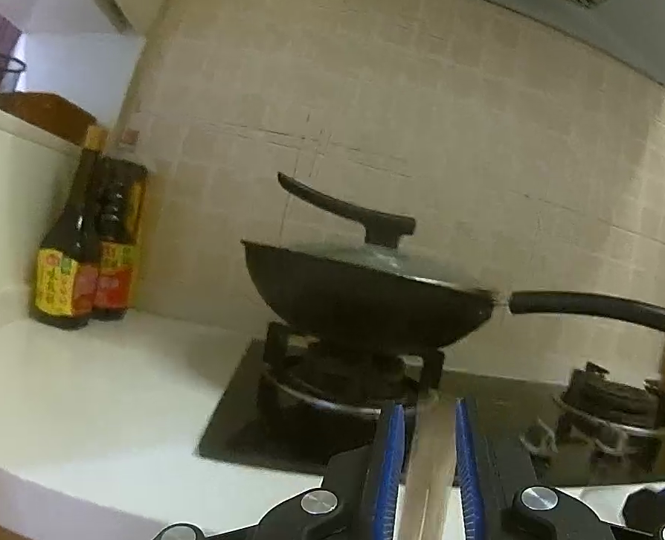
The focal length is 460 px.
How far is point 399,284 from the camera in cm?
41.5

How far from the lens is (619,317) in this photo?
0.388m

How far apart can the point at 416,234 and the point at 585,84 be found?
1.729 feet

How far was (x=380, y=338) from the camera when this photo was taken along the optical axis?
47.7 centimetres

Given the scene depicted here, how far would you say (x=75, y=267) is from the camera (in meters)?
0.545

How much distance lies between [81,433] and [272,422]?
6.99 inches

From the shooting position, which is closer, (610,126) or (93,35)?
(93,35)

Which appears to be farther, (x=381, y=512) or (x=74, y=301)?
(x=74, y=301)

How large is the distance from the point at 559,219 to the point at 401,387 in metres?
0.558

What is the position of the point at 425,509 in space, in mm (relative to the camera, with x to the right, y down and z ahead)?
(24, 68, 115)

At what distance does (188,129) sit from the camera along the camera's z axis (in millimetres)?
800

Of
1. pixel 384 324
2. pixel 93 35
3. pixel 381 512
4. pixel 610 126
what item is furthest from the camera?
pixel 610 126

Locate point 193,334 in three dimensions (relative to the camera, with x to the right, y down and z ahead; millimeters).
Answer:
(-227, 99, 712)

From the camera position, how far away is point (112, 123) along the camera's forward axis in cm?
75.8

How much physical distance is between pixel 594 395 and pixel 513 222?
0.388 metres

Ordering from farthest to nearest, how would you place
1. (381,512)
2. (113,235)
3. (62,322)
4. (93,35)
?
(93,35) → (113,235) → (62,322) → (381,512)

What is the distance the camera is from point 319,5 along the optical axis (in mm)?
802

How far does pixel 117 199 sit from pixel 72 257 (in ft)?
0.471

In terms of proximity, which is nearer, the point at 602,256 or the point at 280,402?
the point at 280,402

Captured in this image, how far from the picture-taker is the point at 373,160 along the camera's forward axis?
2.706 feet

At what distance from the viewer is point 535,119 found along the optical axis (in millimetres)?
839

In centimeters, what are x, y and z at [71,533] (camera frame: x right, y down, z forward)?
(-17.7, 15.7, 22.1)

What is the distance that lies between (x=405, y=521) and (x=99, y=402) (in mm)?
345
